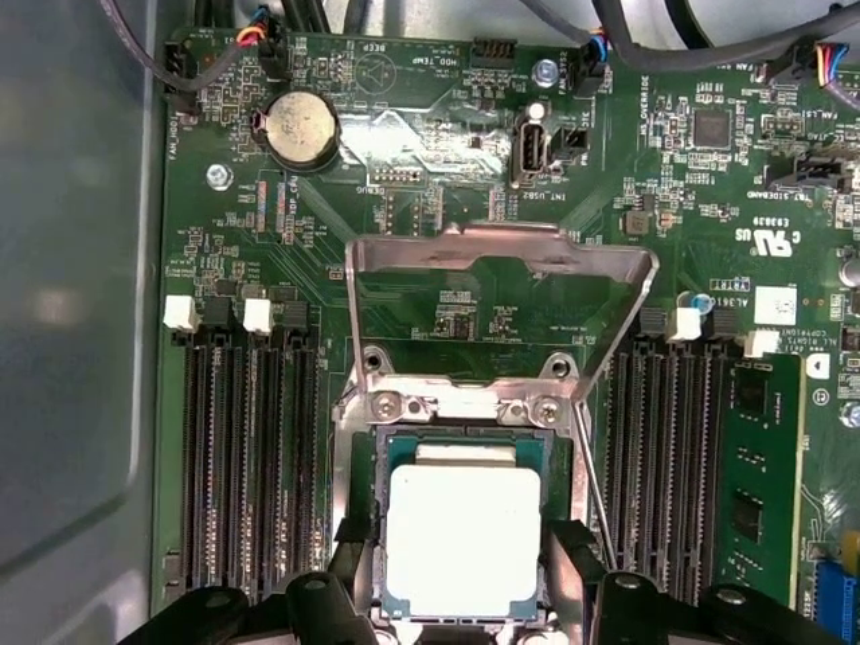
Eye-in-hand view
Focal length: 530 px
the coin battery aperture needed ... 0.9 inches
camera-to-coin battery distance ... 5.9 inches
